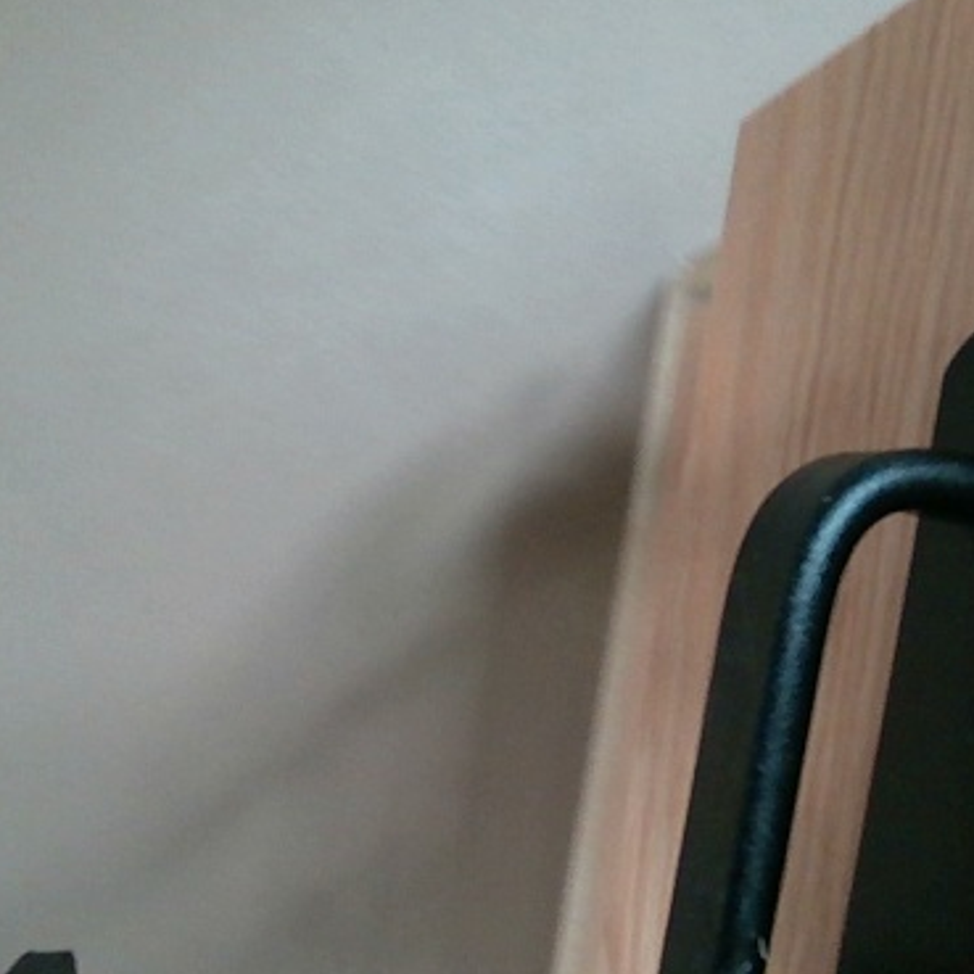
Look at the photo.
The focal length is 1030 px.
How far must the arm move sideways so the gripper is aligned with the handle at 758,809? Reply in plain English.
Estimate: 4.6 cm right.
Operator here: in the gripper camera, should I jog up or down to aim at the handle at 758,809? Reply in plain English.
Up, in the image.
